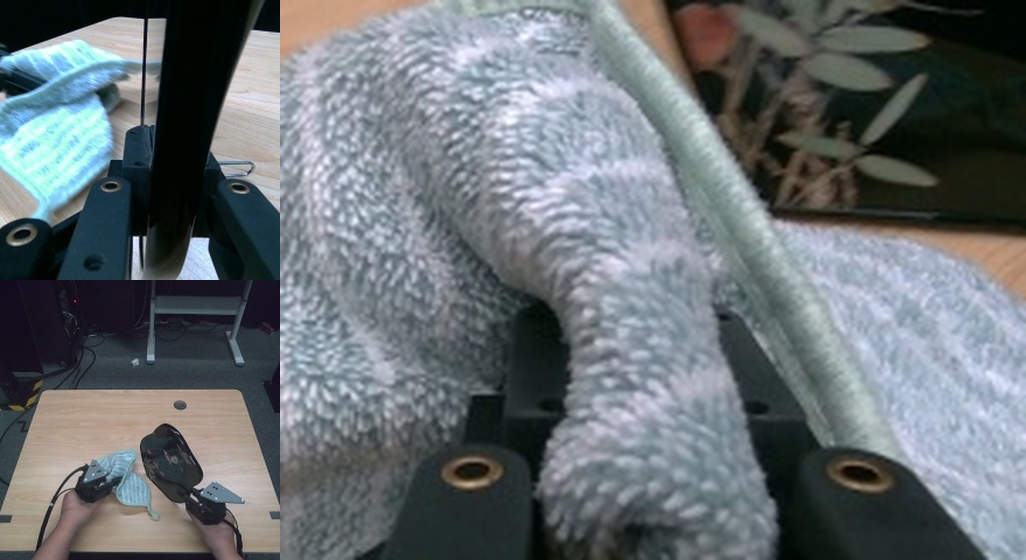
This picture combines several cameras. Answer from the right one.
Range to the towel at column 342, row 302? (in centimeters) approx. 9.2 centimeters
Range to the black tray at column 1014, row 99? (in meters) approx. 0.183 meters
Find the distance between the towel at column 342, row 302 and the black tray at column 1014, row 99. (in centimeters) approx. 15.9 centimeters
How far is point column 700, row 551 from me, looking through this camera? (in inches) approx. 2.7 inches
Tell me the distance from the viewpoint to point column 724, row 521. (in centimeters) approx. 7.0 centimeters
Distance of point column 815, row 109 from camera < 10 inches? yep
